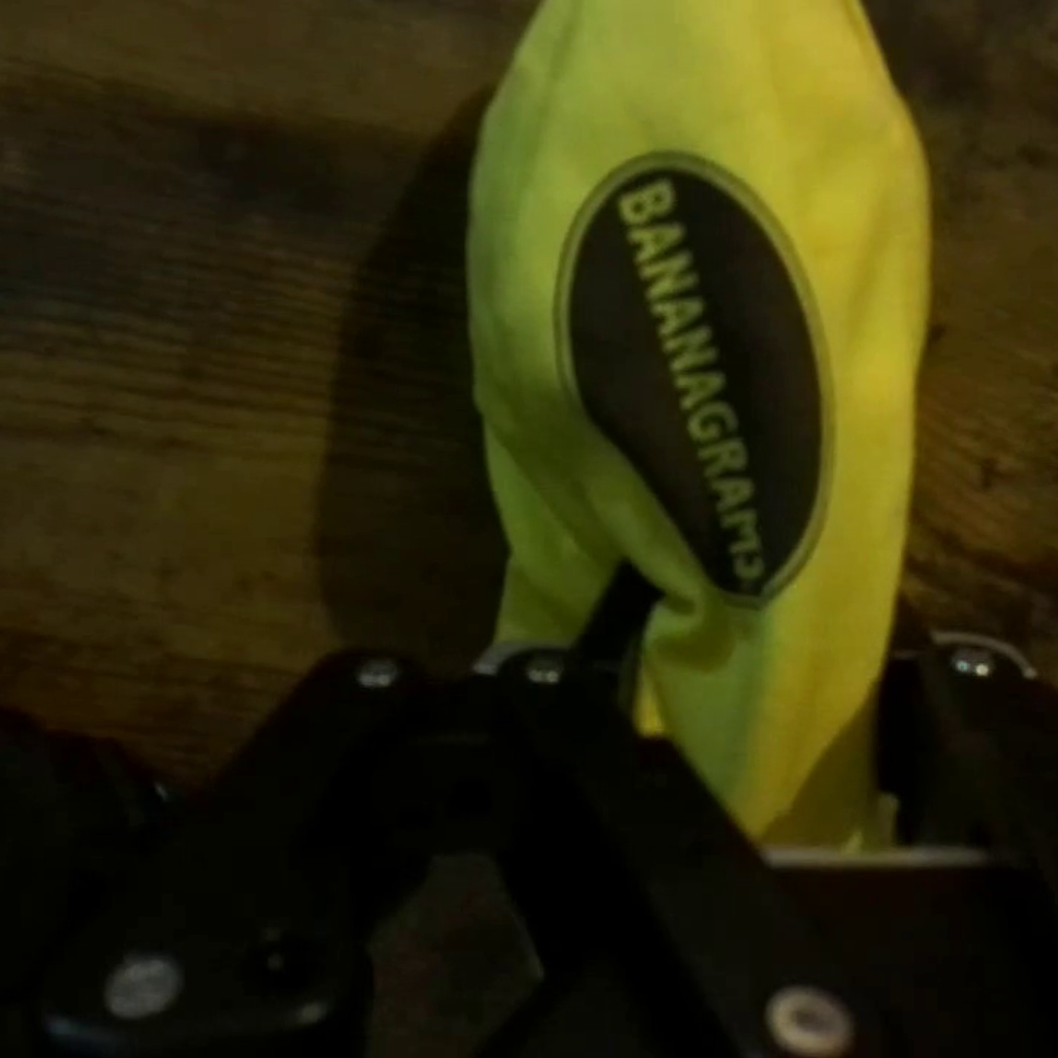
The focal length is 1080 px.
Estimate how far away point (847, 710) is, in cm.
13.4
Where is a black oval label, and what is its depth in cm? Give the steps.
Position in the image: (685, 306)
Edges: (592, 199), (819, 503)
Size in pixels = sqrt((819 - 592)^2 + (503 - 199)^2) = 379 px
Real size: about 4.5 cm
Depth = focal length * real size / size in pixels = 1080 * 4.5 / 379 = 12.8 cm
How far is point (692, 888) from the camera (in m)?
0.08
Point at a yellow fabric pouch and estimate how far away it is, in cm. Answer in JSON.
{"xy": [697, 240], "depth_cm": 12.4}
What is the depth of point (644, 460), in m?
0.13
